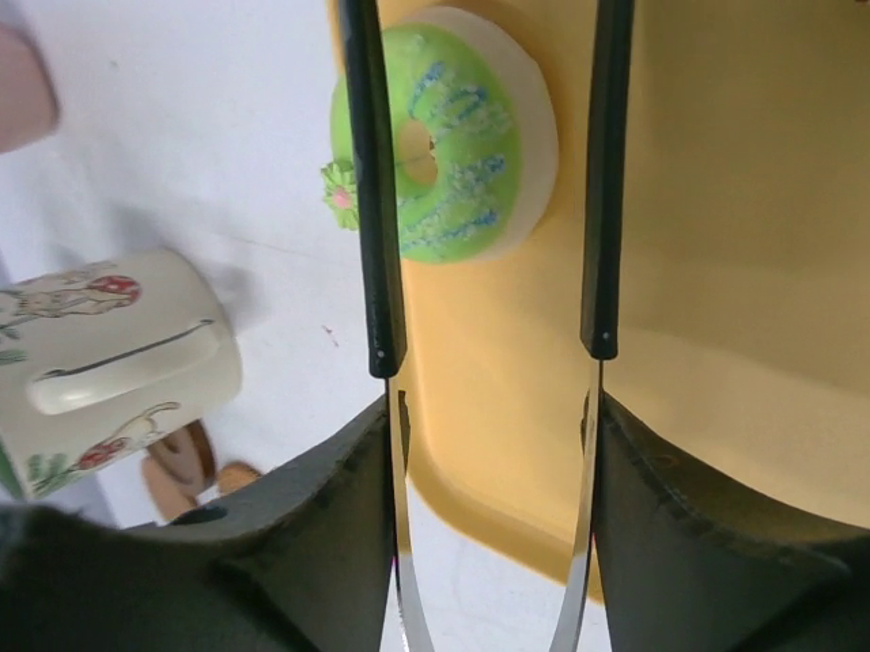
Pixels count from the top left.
Looking at this photo, which direction (right or left) should the gripper shift to line up with the brown pastry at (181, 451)?
[A] left [B] right
A
Look at the green iced doughnut. Is the brown pastry closer to the camera than that, or farther?
[A] farther [B] closer
A
Looking at the brown pastry, would the patterned mug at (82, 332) have to come closer to the camera or go farther from it to end up there?
[A] farther [B] closer
A
To line up with the patterned mug, should the gripper sidestep left or right?
[A] left [B] right
A
For the patterned mug to end up at the green iced doughnut, does it shift right or left?
[A] right [B] left
A
With respect to the brown pastry, does the green iced doughnut appear down or up in the frame?
[A] up [B] down
A
